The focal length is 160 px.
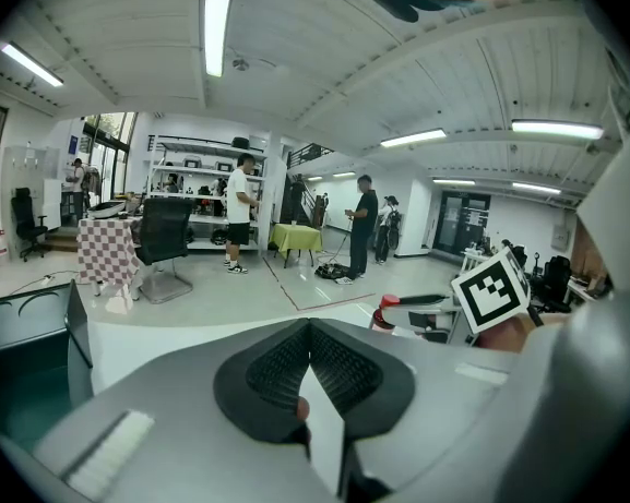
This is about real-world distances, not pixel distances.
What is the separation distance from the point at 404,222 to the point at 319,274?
10.754 ft

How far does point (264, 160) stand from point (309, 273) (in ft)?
8.070

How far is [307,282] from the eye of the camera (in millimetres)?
2393

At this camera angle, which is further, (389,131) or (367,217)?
(389,131)

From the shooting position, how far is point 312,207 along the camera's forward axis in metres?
6.223

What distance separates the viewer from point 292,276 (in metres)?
2.484

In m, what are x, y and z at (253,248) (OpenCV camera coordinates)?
(-1.228, -0.059, 3.187)

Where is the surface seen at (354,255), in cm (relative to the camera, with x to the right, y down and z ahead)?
(59.6, 6.9, 246.7)

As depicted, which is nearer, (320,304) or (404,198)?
(320,304)

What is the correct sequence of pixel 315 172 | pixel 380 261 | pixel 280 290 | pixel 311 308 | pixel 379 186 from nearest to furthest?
pixel 311 308 < pixel 280 290 < pixel 380 261 < pixel 379 186 < pixel 315 172

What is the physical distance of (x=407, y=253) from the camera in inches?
190.18

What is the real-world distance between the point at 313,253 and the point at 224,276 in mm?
2167

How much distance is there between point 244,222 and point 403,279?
3.039 meters

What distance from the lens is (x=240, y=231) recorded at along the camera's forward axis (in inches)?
87.98

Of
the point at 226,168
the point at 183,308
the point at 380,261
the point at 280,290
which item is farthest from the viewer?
the point at 380,261

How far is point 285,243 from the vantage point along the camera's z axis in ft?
8.303

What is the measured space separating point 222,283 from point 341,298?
1535 mm

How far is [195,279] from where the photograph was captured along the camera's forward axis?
1.814 metres

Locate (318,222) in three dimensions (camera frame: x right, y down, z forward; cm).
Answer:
(12.5, -111.8, 615.2)

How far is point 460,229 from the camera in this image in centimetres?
486.8

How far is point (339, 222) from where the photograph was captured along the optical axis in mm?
6438

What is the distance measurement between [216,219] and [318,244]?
1.857 metres

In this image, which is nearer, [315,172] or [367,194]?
[367,194]
